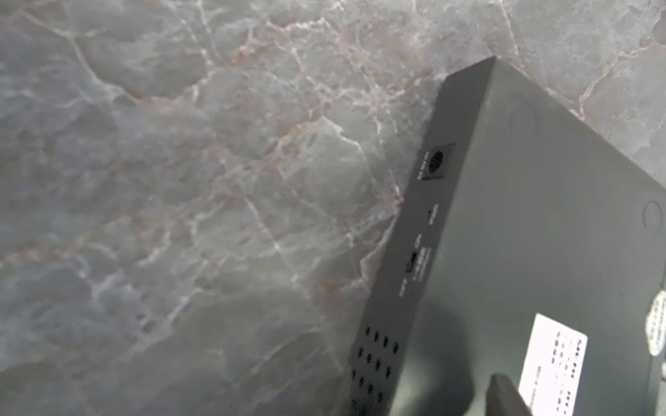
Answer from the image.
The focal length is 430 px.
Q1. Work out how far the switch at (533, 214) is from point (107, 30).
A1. 10.7cm

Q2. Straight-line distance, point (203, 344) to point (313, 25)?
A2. Close to 7.7cm.

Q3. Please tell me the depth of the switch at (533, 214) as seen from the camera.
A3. 10.7cm, roughly.

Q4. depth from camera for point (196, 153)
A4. Depth: 10.4cm.

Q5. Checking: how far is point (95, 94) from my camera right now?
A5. Roughly 9.7cm from the viewpoint.

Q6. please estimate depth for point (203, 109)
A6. Around 10.4cm.

